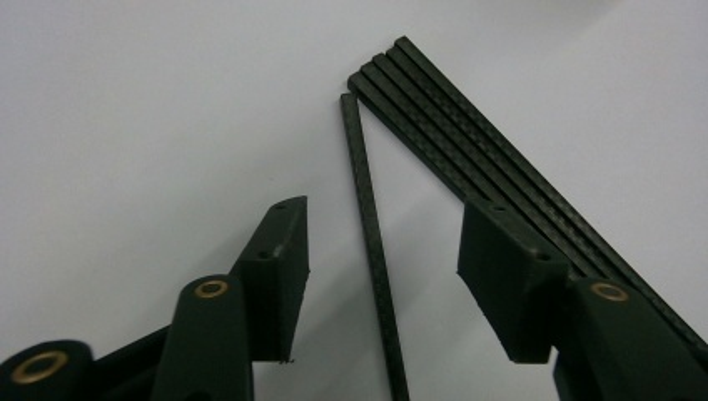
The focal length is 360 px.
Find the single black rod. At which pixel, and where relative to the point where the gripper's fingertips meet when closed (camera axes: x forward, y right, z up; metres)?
[373, 251], offset (0.016, -0.003, -0.011)

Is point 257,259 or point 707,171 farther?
point 707,171

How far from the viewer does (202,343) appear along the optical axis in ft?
0.18

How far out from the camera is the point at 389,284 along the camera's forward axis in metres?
0.13

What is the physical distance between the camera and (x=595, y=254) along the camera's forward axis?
0.13 m

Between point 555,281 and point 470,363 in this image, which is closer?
point 555,281

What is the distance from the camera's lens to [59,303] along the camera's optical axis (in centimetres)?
11.9

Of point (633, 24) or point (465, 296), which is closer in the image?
point (465, 296)

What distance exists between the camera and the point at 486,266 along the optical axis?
87 millimetres

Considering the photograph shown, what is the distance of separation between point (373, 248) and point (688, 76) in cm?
16.2

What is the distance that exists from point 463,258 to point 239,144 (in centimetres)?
9.0

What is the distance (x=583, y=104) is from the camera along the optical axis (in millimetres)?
152

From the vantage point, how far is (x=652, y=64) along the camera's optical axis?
0.16 m

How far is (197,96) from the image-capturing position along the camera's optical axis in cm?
14.0

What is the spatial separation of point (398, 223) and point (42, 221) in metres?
0.12

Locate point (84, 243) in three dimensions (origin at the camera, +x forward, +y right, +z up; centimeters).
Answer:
(12.4, -9.3, -1.5)

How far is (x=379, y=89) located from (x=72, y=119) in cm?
11.7

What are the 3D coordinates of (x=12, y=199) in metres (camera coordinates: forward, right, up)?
(0.126, -0.120, 0.000)
